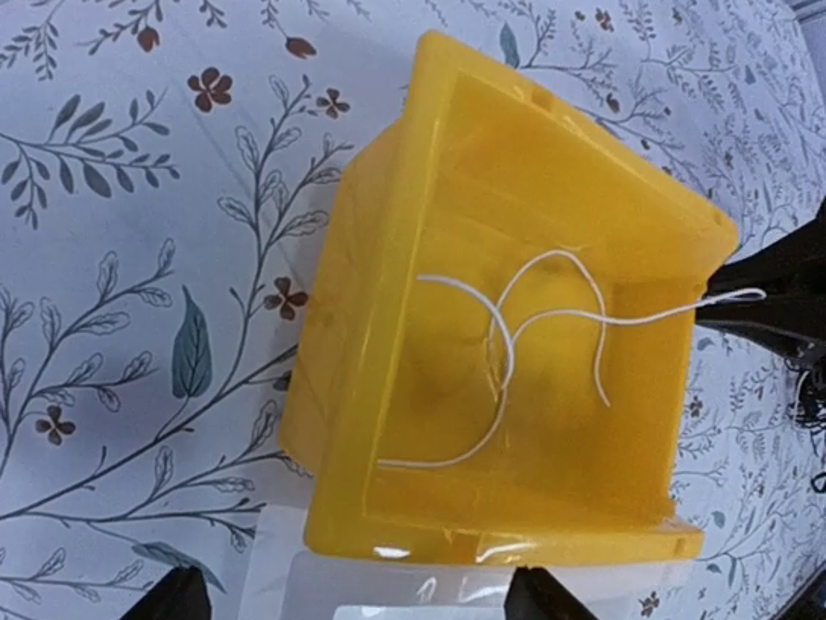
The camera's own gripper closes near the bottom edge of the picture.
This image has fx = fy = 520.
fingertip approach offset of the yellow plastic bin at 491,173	10.2 cm.
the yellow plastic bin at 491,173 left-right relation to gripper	Right.
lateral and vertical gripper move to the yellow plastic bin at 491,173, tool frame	4.3 cm to the right; 6.6 cm up.
